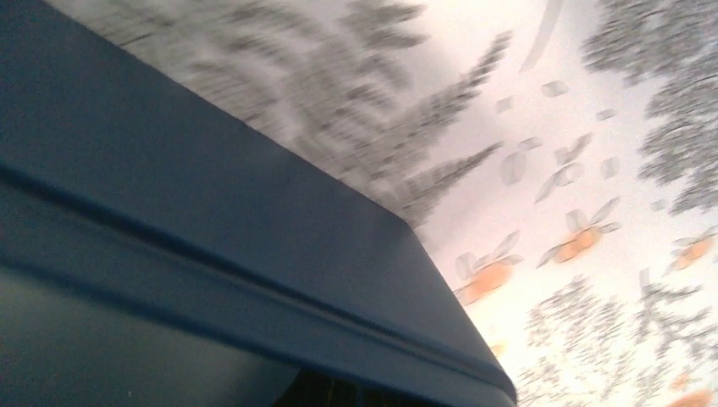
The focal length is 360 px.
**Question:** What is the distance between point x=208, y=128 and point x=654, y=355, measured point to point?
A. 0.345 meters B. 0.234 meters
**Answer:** B.

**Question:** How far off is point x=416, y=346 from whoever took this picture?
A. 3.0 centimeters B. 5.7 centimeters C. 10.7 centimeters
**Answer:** B.

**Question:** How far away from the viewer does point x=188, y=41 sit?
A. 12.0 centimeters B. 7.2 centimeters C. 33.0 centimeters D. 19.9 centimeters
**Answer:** B.

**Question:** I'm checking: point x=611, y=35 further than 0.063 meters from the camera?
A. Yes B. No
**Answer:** A.

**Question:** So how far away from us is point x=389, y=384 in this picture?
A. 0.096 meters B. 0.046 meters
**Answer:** B.

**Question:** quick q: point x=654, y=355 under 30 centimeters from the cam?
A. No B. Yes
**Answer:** B.

